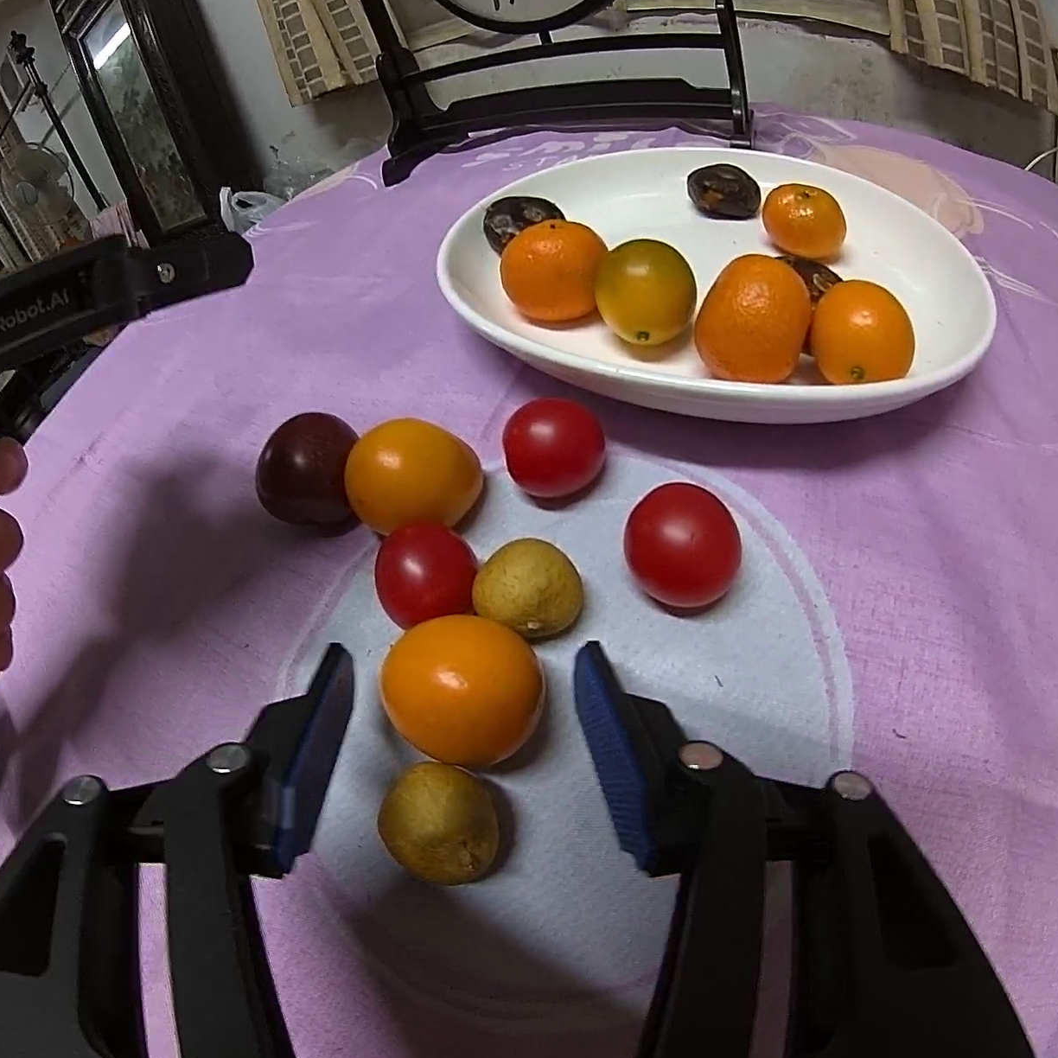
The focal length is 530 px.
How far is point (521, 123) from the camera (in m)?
0.417
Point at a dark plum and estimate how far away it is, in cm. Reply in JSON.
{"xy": [307, 467], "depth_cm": 16.0}
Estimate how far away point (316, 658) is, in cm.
15.1
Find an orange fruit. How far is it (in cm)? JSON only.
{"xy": [462, 691], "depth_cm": 10.3}
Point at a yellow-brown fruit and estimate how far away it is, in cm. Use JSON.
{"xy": [441, 821], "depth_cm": 9.3}
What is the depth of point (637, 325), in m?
0.165
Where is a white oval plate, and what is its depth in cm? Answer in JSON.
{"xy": [691, 389], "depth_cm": 12.7}
